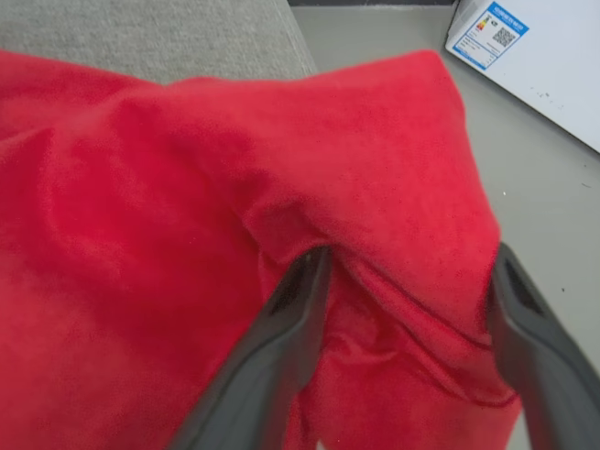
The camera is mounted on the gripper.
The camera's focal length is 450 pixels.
Operator: Does the point at (526, 8) or the point at (129, 27) sit farther from the camera?
Robot: The point at (526, 8).
Operator: In terms of depth, which comes first from the camera: the point at (57, 99) or the point at (16, 15)?
Robot: The point at (57, 99).
Operator: Camera-wise, the point at (560, 36) or the point at (161, 49), which is closer?
Robot: The point at (161, 49).
